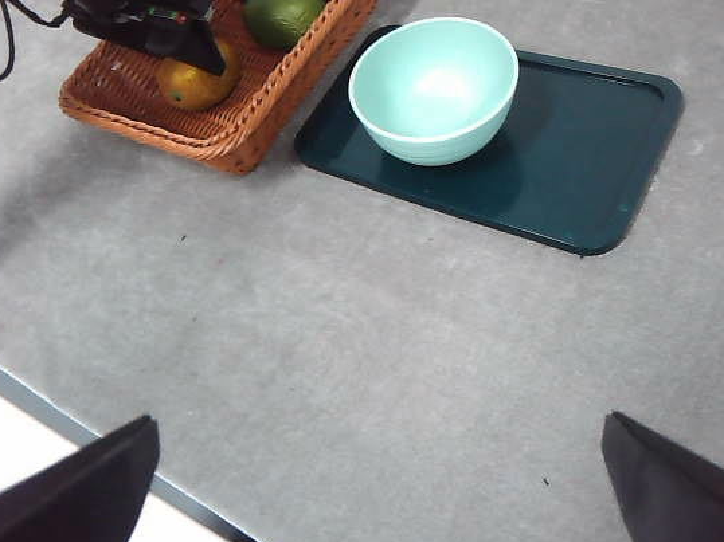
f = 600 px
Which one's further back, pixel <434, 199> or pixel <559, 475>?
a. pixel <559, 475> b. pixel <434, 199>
b

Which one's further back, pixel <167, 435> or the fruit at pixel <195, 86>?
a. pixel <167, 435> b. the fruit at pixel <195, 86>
b

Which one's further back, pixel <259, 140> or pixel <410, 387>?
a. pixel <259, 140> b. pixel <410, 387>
a

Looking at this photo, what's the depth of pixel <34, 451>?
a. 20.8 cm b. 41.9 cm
b

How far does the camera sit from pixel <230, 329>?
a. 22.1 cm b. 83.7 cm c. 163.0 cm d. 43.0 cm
d

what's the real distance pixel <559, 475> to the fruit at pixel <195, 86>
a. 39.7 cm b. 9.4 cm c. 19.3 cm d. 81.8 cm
a

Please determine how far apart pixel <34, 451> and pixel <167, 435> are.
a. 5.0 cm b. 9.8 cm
b

